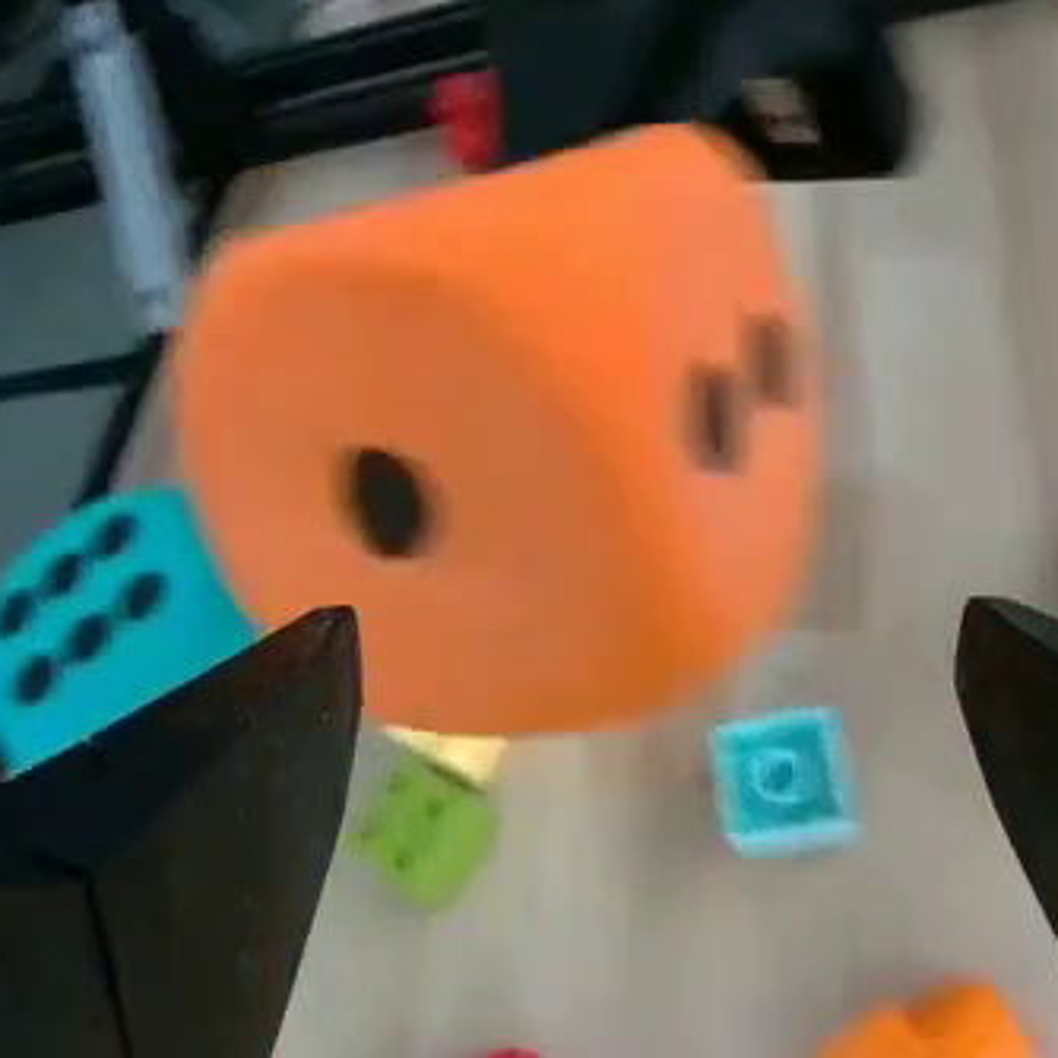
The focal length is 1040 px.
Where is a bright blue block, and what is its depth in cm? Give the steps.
Location: (783, 755)
Endpoints: (771, 713), (795, 853)
Apparent size = √((795 - 771)² + (853 - 713)²) = 142 px
Actual size ≈ 3.6 cm
Distance = focal length × actual size / apparent size = 1040 × 3.6 / 142 = 26.4 cm
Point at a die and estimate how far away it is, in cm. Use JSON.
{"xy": [106, 616], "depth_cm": 30.0}
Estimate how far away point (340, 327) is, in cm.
12.3
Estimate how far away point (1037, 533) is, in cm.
30.6
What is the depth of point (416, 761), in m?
0.311
